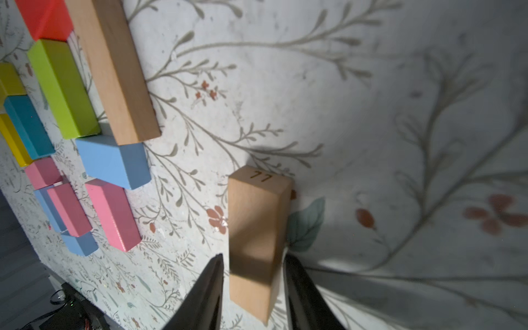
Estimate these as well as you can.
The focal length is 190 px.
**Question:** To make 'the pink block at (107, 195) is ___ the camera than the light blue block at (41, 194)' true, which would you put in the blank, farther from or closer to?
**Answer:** Closer to

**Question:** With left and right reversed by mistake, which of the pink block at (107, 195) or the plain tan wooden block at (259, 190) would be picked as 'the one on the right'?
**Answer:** The pink block

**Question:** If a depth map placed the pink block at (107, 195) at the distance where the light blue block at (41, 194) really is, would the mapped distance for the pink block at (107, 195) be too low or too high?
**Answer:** Too high

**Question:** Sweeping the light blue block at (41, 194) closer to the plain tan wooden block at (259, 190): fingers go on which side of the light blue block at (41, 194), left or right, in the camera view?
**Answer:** Left

